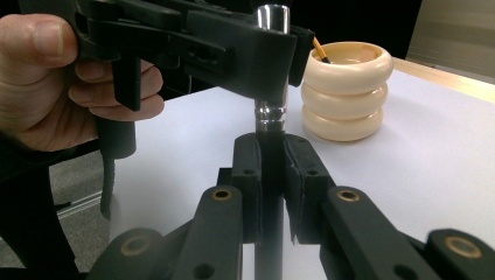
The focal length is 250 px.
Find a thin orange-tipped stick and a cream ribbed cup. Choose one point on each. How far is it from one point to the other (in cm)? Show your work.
Thin orange-tipped stick: at (322, 55), depth ~ 31.2 cm
Cream ribbed cup: at (344, 90), depth ~ 27.1 cm
Offset in the image plane ~ 5.2 cm
Depth offset = 31.2 - 27.1 = 4.1 cm
Straight-line distance = sqrt(offset in the image plane**2 + depth offset**2) = sqrt(5.2**2 + 4.1**2) = 6.6 cm
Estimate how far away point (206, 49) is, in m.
0.096
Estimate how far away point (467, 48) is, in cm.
120.6
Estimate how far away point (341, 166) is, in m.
0.284
